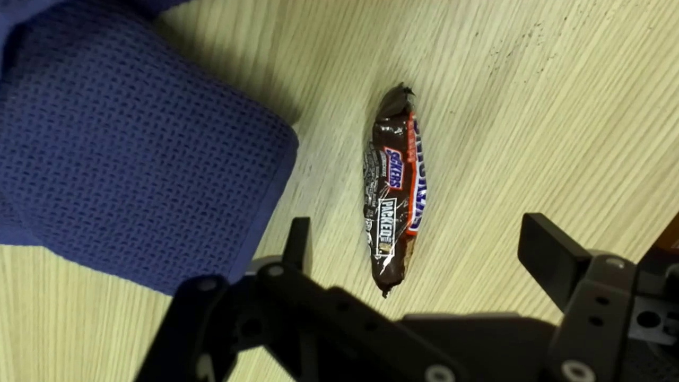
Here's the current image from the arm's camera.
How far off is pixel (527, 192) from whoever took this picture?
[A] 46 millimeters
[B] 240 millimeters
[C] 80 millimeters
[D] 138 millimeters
[B] 240 millimeters
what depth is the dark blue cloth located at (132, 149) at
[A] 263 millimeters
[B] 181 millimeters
[B] 181 millimeters
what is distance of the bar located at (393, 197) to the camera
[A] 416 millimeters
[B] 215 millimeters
[B] 215 millimeters
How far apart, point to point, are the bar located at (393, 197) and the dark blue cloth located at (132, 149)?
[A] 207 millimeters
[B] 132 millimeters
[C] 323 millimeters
[B] 132 millimeters
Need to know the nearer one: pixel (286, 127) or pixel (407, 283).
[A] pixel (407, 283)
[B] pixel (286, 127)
[B] pixel (286, 127)
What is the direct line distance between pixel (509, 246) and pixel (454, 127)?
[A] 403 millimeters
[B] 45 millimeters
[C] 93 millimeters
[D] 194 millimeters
[C] 93 millimeters
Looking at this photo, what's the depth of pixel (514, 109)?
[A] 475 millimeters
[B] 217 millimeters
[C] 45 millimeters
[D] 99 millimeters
[B] 217 millimeters
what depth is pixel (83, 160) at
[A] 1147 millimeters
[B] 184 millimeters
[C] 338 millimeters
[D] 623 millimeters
[B] 184 millimeters
